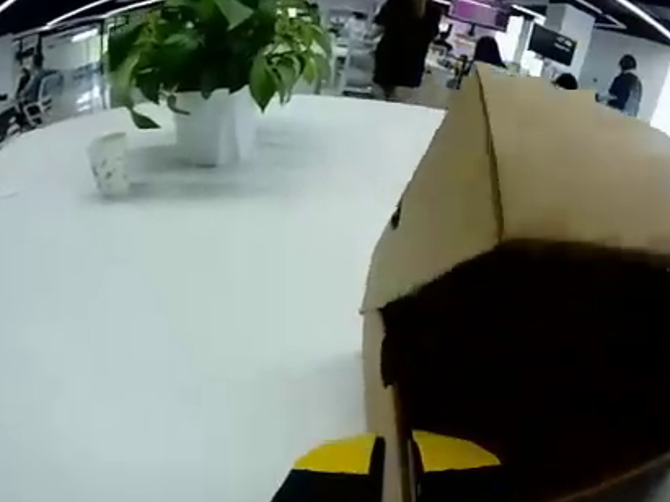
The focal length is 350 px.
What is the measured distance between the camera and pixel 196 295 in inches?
11.84

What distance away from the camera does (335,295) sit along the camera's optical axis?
0.309 m

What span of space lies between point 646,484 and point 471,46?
3.356m

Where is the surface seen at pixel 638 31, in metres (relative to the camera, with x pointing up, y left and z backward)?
(4.077, -4.833, -3.234)

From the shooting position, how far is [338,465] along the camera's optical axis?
8.5 cm

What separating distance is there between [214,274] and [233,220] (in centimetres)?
9.6

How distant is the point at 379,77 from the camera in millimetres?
2641

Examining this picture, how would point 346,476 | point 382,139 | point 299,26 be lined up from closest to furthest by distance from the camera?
point 346,476 < point 299,26 < point 382,139

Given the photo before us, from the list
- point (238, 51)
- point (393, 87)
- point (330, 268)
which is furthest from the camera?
point (393, 87)

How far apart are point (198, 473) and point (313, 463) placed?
5.68 inches

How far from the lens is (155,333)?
0.262 meters

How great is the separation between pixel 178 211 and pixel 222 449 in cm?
31.6

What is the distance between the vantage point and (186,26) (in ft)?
1.139

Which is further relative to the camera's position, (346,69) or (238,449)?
(346,69)

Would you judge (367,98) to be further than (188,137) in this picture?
Yes

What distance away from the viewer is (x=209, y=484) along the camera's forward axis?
0.169 metres

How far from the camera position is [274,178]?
0.497 meters

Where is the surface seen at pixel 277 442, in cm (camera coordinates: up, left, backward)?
(-12.2, 4.2, -19.7)

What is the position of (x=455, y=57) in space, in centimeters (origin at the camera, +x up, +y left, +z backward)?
(190.8, -106.5, -282.1)

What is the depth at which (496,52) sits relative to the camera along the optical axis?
2.275 meters

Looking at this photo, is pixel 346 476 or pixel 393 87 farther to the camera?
pixel 393 87

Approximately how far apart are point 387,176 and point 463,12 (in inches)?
124.28

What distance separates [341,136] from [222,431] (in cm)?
59.8
